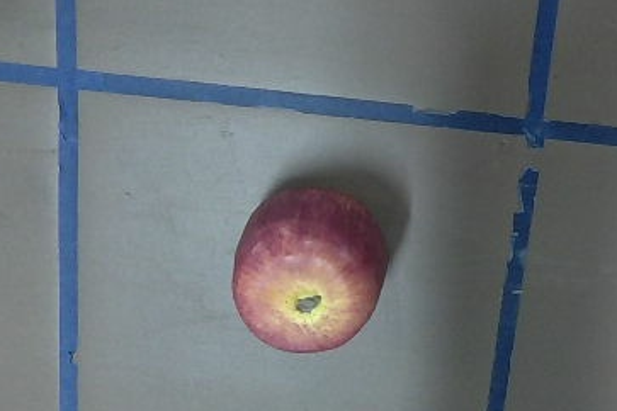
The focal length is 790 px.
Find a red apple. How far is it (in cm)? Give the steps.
Position in the image: (311, 258)
Endpoints: (284, 350), (332, 191)
Span in pixels = √((332 − 284)² + (350 − 191)²) = 166 px
True span ≈ 8.0 cm
Distance from the camera = focal length × true span ÷ span in pixels = 790 × 8.0 ÷ 166 = 38.1 cm
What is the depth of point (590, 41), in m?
0.395
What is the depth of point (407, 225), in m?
0.422
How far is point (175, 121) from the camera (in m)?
0.407
